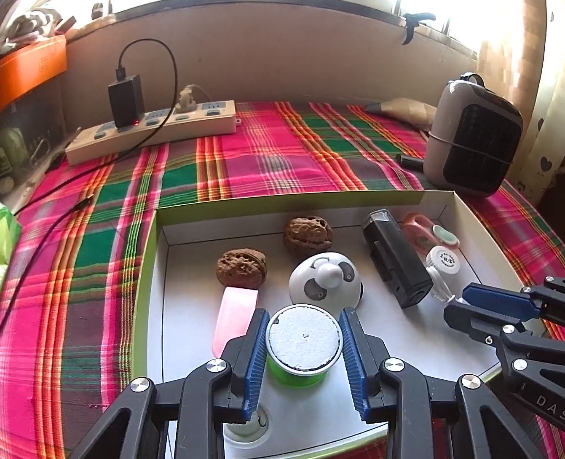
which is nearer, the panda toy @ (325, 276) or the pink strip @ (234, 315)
The pink strip.
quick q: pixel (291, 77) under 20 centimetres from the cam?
No.
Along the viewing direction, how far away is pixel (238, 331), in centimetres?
11.3 centimetres.
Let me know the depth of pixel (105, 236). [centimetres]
18.3 centimetres.
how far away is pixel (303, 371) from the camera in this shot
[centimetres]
9.3 centimetres.
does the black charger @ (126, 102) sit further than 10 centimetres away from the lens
Yes.
